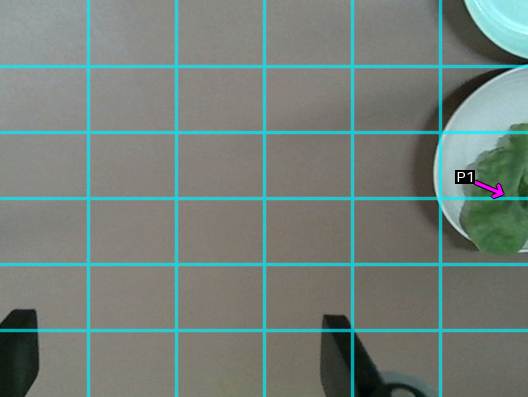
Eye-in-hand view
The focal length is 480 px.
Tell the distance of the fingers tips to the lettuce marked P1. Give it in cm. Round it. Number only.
43
